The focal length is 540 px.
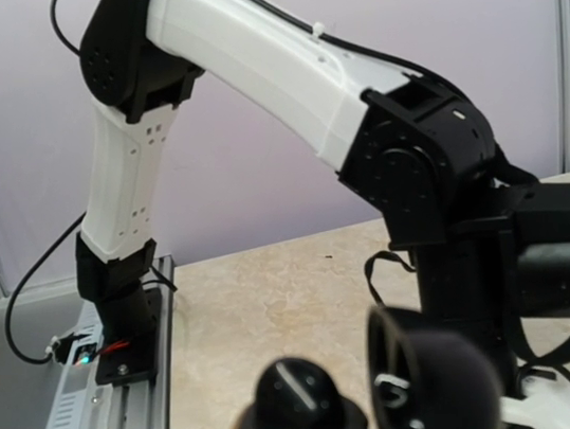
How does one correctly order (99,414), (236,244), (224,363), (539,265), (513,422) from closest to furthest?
(539,265) → (513,422) → (99,414) → (224,363) → (236,244)

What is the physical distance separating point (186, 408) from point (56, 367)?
0.206 meters

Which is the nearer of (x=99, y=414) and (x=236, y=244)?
(x=99, y=414)

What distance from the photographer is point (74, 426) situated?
50.6 cm

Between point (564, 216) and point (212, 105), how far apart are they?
0.618 metres

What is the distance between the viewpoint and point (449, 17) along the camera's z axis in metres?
0.805

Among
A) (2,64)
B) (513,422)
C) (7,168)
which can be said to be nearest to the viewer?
(513,422)

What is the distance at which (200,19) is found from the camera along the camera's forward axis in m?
0.341

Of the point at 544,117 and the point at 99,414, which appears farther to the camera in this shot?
the point at 544,117

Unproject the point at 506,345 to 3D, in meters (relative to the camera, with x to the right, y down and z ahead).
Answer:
(0.129, 0.077, 0.296)

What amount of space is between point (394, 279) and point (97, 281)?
1.175 ft

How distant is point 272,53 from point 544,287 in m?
0.203

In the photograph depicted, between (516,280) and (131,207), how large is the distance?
14.52 inches

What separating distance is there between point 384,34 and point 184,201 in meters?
0.404

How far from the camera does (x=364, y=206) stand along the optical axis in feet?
2.946

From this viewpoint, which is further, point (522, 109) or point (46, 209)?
point (522, 109)

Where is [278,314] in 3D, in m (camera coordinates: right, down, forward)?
(-0.008, 0.120, 0.644)

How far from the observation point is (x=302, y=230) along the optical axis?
2.924ft

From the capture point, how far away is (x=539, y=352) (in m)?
0.486

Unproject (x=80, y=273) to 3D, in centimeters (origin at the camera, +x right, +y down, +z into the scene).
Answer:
(-23.1, 6.7, 58.8)

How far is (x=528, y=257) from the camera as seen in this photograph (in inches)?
10.39

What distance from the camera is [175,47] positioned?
363mm

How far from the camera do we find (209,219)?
0.858 m
